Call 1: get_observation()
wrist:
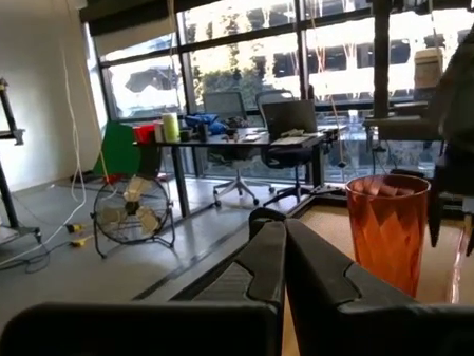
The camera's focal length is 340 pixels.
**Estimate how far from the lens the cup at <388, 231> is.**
1.2 feet

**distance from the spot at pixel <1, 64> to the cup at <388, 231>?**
18.5 feet

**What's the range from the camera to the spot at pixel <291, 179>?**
12.8 feet

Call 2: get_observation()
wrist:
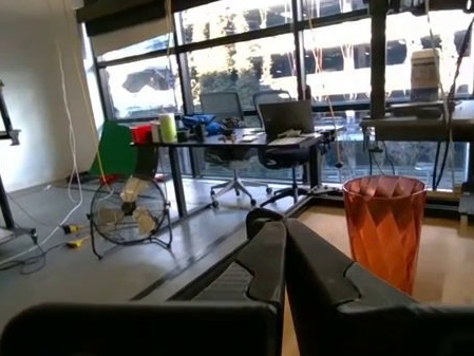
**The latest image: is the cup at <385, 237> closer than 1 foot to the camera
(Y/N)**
N

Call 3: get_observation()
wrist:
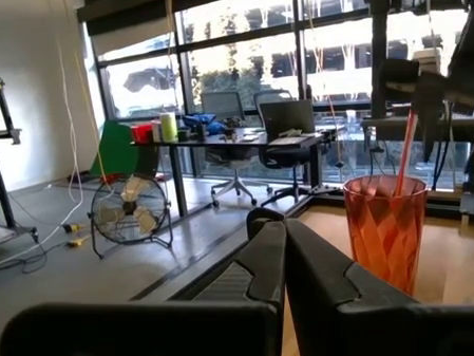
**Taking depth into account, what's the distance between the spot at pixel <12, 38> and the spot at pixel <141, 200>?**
10.4 feet

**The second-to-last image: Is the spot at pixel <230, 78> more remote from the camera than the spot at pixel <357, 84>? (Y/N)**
Y

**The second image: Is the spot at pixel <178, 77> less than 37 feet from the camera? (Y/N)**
Y

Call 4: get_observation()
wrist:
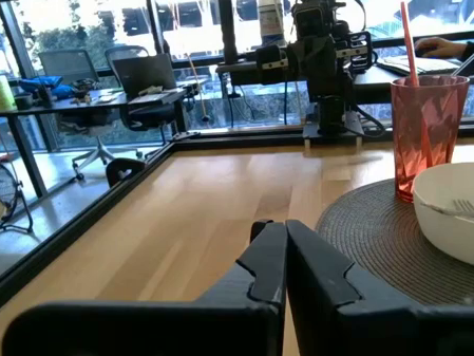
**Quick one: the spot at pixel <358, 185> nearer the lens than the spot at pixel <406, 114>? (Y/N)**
N

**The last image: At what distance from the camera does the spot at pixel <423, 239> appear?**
1.3 feet

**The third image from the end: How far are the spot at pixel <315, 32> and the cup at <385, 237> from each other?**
11.5 feet

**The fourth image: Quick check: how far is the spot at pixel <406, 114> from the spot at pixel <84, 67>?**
12.4 feet

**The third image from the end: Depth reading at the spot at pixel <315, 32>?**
11.3 feet

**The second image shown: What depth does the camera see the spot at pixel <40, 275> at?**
9.6 feet

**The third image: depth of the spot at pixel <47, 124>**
17.0 feet

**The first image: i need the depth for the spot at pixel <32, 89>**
16.2 feet

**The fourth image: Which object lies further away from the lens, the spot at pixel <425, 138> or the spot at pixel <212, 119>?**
the spot at pixel <212, 119>

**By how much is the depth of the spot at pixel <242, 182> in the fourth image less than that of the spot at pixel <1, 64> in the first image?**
13.2 feet

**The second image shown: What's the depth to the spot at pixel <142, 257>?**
9.9 feet

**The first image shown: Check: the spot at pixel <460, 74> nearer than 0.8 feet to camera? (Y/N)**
N

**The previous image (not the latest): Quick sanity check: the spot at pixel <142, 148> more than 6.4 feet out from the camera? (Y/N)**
Y

